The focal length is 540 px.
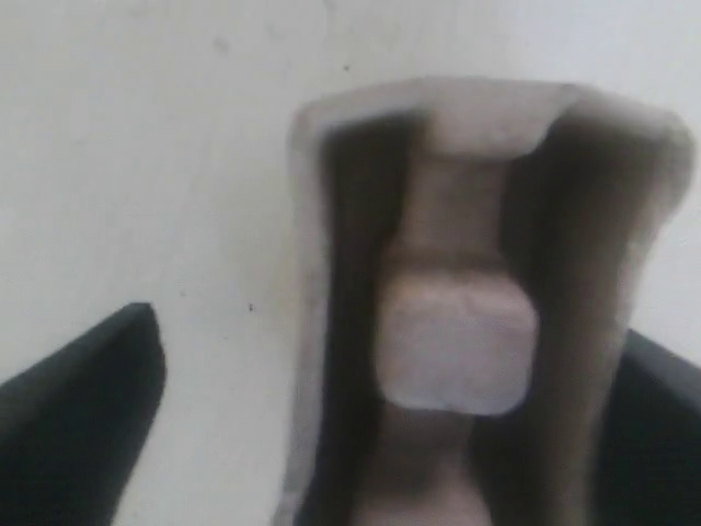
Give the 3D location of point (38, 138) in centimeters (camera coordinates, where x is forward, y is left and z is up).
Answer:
(13.2, 7.5, 2.4)

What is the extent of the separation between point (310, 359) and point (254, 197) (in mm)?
43

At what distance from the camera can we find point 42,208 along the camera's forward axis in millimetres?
135

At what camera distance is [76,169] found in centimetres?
13.3

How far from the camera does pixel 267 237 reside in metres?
0.13

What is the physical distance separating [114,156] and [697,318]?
14.7 cm

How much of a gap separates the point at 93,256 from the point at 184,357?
0.03 m

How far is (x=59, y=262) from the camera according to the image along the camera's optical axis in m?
0.14

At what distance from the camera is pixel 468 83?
125 millimetres

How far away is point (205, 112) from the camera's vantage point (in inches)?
5.10

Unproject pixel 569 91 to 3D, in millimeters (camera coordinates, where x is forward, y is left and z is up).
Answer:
(125, -51, 34)

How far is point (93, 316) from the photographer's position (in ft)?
0.45

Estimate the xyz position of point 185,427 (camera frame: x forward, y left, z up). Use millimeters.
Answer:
(142, 42, -49)

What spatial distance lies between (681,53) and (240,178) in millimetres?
105

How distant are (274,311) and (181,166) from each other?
1.67 inches

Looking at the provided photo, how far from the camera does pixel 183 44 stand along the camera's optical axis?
128mm

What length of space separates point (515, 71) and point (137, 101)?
0.293 feet

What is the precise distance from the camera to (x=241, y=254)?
0.13m
